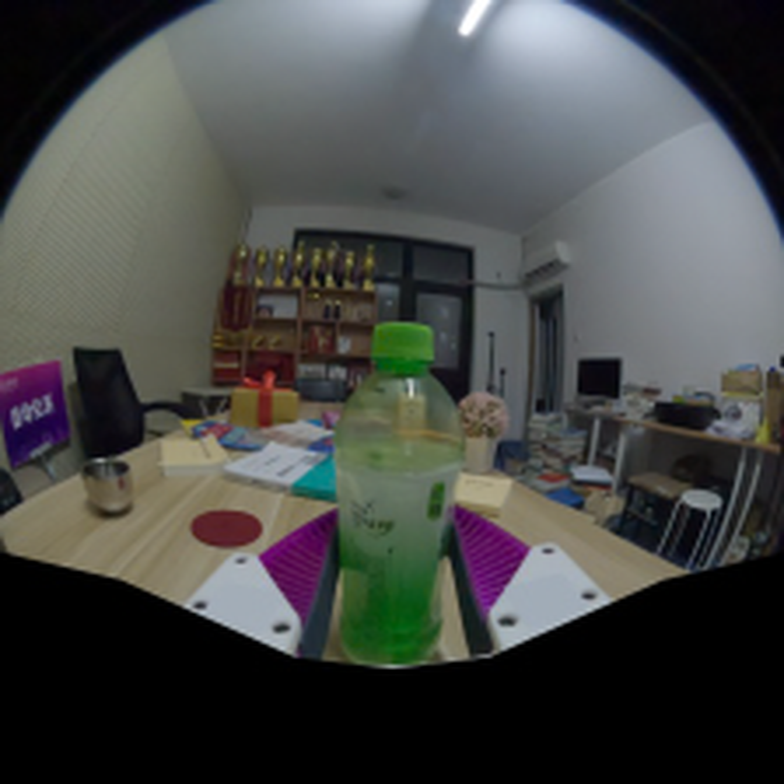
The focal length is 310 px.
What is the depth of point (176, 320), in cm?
205.9
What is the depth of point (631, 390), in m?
1.515
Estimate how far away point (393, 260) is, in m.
3.506
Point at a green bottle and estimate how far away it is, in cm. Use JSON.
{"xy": [397, 491], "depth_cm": 10.0}
